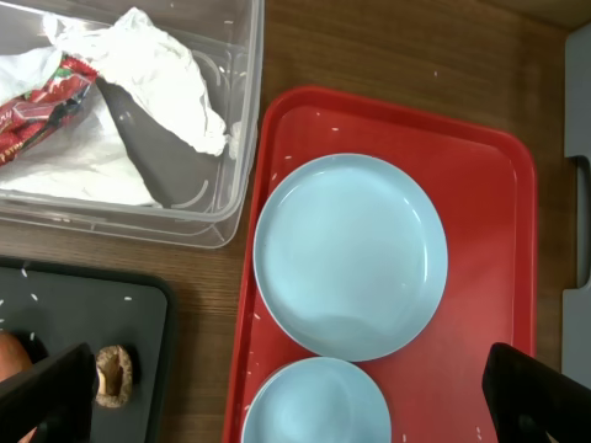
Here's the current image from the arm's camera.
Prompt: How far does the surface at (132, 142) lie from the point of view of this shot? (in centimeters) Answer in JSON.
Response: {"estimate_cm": 33.7}

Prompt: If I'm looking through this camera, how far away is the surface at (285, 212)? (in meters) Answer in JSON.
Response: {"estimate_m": 0.362}

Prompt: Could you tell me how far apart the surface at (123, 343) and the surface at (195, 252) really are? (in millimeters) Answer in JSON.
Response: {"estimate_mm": 92}

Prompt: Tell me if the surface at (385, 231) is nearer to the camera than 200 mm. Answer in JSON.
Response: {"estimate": false}

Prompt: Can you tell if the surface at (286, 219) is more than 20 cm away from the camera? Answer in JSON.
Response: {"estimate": true}

